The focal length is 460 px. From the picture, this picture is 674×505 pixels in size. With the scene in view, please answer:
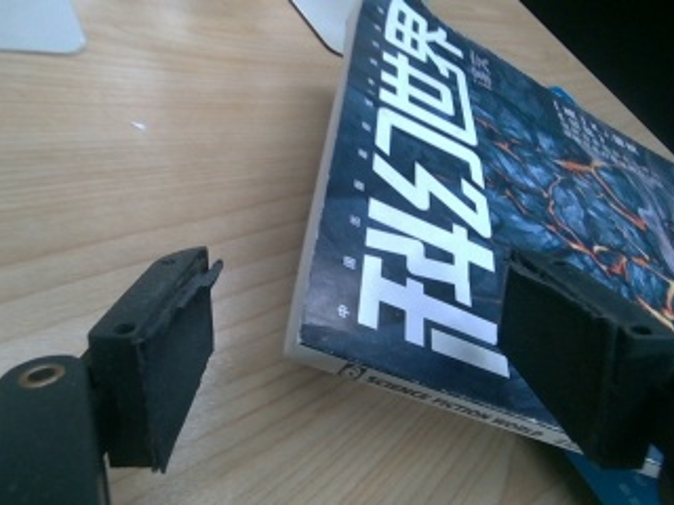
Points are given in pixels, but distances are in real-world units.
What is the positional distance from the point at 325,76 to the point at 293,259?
125 millimetres

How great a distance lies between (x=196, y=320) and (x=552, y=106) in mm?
215

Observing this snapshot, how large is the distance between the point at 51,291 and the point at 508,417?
0.117 m

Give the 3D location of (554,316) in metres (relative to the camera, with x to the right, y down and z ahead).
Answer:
(0.037, 0.011, 0.080)

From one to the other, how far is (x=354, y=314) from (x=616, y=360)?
0.156 ft

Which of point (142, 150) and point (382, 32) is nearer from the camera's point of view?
point (142, 150)

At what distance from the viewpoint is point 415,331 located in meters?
0.103

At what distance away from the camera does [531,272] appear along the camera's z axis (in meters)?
0.089

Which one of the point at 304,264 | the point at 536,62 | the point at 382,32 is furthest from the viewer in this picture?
the point at 536,62

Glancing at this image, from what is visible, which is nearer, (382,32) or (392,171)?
(392,171)

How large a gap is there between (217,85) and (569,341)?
17.5 centimetres

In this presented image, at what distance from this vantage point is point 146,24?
19.7cm

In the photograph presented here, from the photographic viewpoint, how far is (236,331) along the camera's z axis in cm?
14.0

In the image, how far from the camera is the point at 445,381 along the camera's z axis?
0.099m

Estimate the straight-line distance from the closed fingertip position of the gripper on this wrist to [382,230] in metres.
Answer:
0.015

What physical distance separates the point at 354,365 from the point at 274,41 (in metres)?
0.204

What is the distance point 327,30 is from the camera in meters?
0.270

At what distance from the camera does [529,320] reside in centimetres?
8.7

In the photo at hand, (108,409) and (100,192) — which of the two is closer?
(108,409)

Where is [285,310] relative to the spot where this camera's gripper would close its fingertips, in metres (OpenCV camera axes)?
(-0.021, 0.013, 0.040)

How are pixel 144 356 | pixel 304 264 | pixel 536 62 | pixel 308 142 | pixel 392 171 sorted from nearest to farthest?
pixel 144 356 → pixel 304 264 → pixel 392 171 → pixel 308 142 → pixel 536 62

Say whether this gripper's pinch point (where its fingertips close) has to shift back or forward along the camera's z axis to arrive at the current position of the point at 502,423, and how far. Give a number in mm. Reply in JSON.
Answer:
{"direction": "back", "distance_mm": 19}

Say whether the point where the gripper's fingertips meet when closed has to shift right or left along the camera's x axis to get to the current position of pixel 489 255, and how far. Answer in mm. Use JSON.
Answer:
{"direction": "right", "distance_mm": 37}

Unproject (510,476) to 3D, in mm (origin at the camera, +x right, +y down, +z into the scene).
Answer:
(60, 78, 162)

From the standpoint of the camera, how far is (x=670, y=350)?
66 mm

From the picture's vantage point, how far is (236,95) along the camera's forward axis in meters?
0.201

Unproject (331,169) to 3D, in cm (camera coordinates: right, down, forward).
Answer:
(-0.1, -2.1, 11.5)
